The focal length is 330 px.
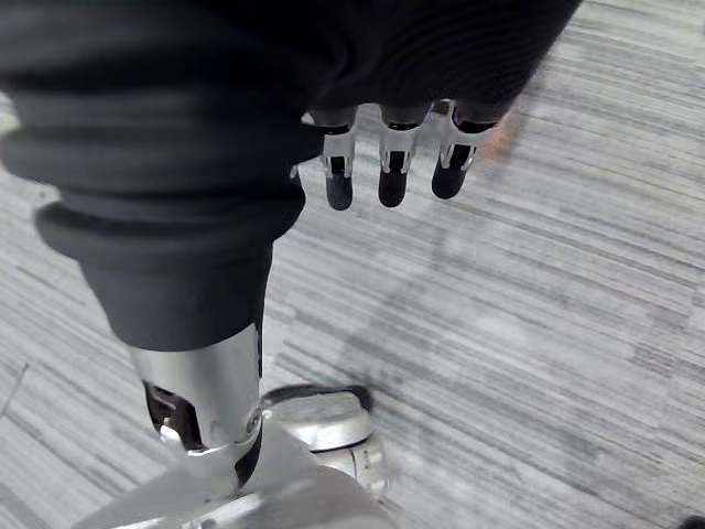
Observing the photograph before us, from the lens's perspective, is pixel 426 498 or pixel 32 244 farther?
pixel 32 244

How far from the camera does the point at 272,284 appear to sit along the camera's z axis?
2.058 ft

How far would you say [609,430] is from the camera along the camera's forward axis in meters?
0.492

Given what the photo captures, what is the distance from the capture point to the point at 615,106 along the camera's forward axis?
60.1 cm

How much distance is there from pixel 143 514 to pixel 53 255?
842 mm

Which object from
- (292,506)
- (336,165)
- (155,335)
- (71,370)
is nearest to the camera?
(155,335)

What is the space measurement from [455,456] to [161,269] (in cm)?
56.9

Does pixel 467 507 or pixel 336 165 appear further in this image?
pixel 467 507

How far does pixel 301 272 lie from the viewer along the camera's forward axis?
0.625 metres

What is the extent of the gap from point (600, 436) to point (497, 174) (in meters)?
0.448

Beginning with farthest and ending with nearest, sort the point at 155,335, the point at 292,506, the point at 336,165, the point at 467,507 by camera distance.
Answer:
the point at 467,507, the point at 336,165, the point at 292,506, the point at 155,335

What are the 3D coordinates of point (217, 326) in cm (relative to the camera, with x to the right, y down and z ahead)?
(-2.4, 1.0, 6.5)

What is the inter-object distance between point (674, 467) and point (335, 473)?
59.3cm

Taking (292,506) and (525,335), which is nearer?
(292,506)

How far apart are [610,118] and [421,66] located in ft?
2.419

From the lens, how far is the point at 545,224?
0.569m

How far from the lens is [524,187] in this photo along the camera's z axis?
1.932 feet

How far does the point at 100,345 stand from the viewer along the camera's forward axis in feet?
2.154

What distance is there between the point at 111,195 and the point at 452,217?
0.602 metres

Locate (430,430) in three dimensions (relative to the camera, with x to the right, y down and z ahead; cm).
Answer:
(13.6, 24.0, 52.3)

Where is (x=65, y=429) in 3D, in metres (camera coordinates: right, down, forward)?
(-0.521, 0.285, 0.622)

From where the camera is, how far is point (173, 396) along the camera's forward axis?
68 mm

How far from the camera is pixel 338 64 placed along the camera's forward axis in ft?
0.191
